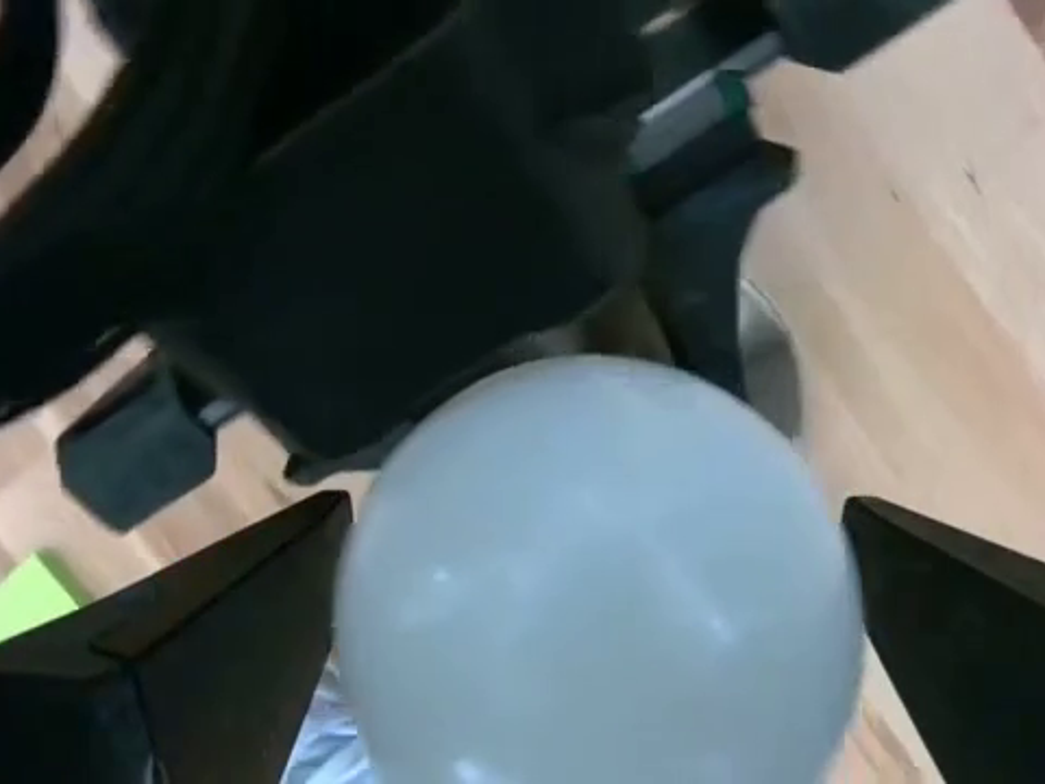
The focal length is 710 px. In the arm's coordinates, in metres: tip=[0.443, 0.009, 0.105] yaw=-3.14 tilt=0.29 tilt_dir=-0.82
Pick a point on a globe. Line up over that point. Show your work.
Globe: pixel (595, 569)
Where the gripper would land: (604, 516)
Error right in the image ≈ 0.003 m
Error up in the image ≈ 0.004 m
Image right, in the arm's axes = (cos(yaw), sin(yaw)) = (cos(-3.14), sin(-3.14)) = (-1.000, -0.002)
Image up, in the arm's axes = (-sin(yaw), cos(yaw)) = (0.002, -1.000)
Move = error right × image right + error up × image up = 0.003 × (-1.000, -0.002) + 0.004 × (0.002, -1.000) = (-0.003, -0.004) m
Goal = tip + move = (0.443, 0.009) + (-0.003, -0.004) = (0.440, 0.005) m
Distance to move = √((-0.003)² + (-0.004)²) = 0.005 m
Lined up to begin with (within 0.02 m)? 0.005 < 0.02, so yes
